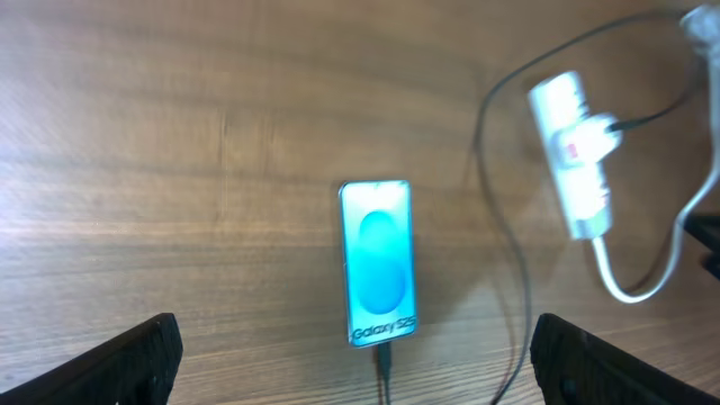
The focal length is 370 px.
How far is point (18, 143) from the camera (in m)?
0.226
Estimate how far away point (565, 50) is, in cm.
48.0
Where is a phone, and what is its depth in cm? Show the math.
Location: (374, 200)
Edges: (374, 181), (382, 341)
Apparent size = √((382 − 374)² + (341 − 181)²) = 160 px
Physical size ≈ 14.6 cm
Distance from the camera = focal length × physical size ÷ apparent size = 370 × 14.6 ÷ 160 = 33.8 cm
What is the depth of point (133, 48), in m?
0.256
